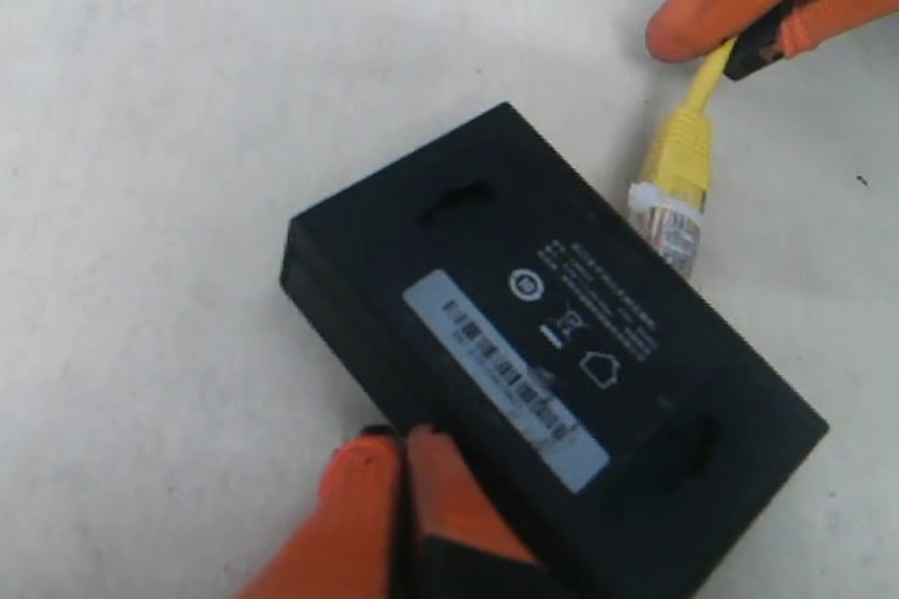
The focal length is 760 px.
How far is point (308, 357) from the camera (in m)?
0.13
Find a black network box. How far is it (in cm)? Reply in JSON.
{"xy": [482, 291], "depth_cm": 11.8}
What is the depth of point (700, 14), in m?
0.17
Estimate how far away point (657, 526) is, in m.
0.11
